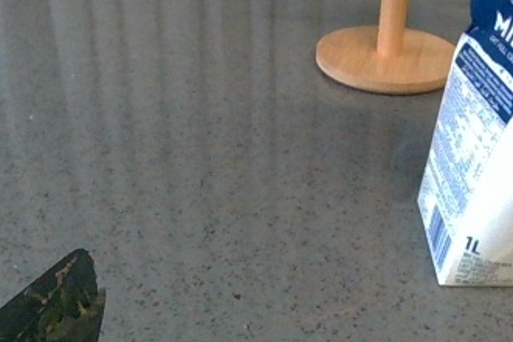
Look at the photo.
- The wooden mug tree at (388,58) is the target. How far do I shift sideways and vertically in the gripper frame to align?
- Right: 75 mm, down: 141 mm
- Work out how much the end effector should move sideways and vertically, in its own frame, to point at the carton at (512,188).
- Right: 86 mm, down: 84 mm
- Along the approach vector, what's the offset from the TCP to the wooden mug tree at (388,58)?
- 407 mm
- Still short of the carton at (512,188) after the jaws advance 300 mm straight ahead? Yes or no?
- No
